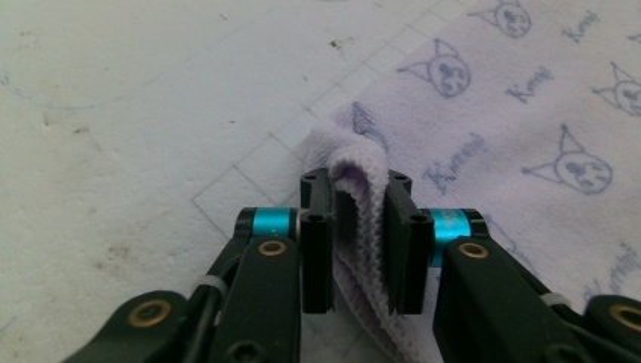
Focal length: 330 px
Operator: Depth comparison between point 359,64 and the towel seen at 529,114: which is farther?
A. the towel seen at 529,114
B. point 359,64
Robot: B.
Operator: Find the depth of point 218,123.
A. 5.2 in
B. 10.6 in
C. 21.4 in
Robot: A.
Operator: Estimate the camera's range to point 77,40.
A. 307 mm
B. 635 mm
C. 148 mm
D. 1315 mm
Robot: C.
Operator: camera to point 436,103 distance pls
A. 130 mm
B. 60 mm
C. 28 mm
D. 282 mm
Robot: A.
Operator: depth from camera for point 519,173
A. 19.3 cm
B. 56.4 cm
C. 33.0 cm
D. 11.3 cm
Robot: D.
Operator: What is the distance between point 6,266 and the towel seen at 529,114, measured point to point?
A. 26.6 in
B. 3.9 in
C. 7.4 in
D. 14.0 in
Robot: C.
